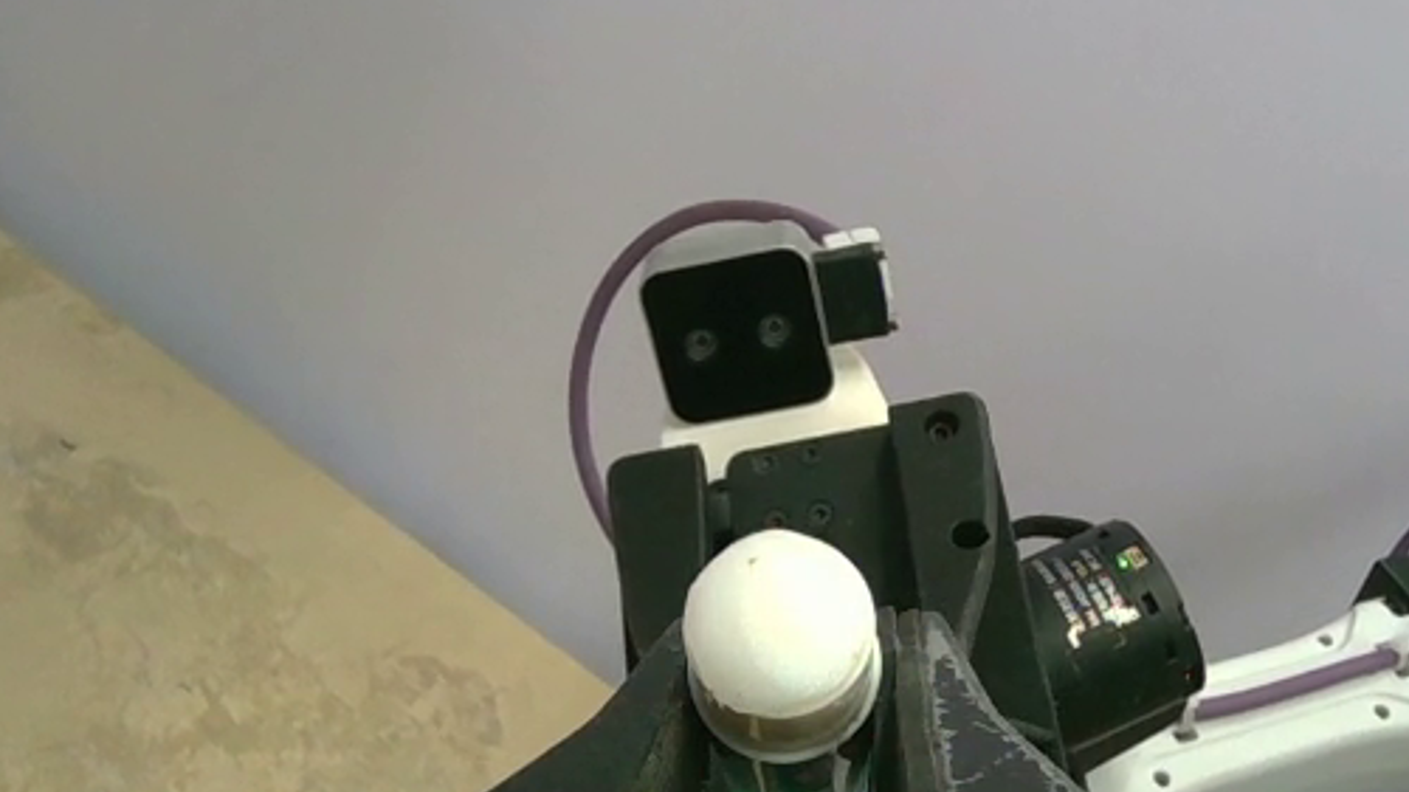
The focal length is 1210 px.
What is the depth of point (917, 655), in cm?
13.4
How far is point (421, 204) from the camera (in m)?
0.743
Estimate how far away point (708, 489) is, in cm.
26.9
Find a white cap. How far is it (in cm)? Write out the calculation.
Position in the image: (784, 613)
Edge pixels: (780, 531), (780, 759)
Apparent size = 759 − 531 = 228 px
Actual size ≈ 2.1 cm
Distance = focal length × actual size ÷ apparent size = 1210 × 2.1 ÷ 228 = 11.1 cm
